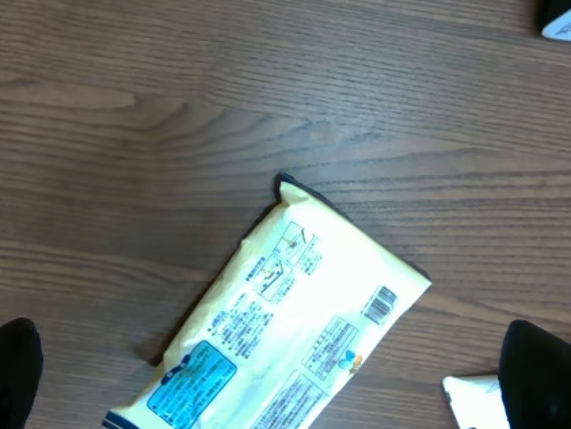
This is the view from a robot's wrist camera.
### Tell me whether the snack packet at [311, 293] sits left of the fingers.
No.

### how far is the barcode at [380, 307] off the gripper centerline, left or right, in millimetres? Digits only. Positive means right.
82

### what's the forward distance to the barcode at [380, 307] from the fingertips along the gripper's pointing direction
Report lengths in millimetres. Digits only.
170

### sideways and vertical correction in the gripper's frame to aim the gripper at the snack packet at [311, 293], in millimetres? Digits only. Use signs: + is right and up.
(35, -136)

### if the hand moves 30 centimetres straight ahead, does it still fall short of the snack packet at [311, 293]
No.

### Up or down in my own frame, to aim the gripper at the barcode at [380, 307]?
down

